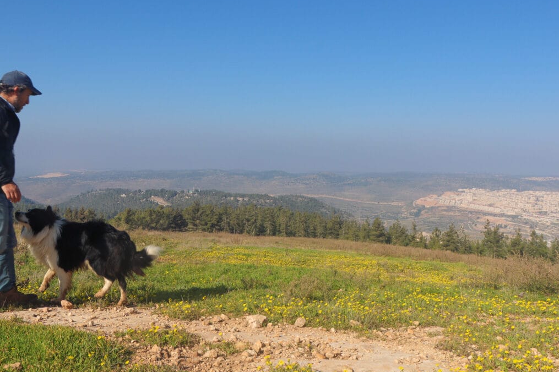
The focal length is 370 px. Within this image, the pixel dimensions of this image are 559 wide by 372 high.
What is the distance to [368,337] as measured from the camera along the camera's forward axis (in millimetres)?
5427

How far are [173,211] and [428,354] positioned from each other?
6560cm

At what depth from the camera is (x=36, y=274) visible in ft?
28.7

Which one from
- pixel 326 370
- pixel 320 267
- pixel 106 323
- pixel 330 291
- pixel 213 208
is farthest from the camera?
pixel 213 208

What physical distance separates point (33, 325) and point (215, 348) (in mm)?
2228

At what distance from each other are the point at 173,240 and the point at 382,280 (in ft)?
52.7

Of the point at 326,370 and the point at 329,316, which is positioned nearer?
the point at 326,370

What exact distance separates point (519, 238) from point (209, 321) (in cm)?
5796

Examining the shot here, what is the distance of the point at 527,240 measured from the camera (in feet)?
187

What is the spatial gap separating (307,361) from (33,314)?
151 inches

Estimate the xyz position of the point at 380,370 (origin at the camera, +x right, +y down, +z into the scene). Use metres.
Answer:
(1.14, 2.10, 4.19)

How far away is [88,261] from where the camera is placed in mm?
6180

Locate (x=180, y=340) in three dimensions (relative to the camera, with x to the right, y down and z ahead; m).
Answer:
(-1.22, 1.92, 4.50)

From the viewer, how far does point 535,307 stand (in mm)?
7363

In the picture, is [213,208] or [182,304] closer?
[182,304]

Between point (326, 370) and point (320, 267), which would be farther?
point (320, 267)

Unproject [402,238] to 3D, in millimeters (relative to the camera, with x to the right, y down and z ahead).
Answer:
(20729, 8867, 62696)

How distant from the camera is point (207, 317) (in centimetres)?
594

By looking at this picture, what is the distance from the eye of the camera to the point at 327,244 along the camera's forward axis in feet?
122

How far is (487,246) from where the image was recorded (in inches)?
2219

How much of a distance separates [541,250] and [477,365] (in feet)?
187

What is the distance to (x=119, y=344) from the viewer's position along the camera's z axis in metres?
4.15

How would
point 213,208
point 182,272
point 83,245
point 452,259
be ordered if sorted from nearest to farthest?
point 83,245 → point 182,272 → point 452,259 → point 213,208
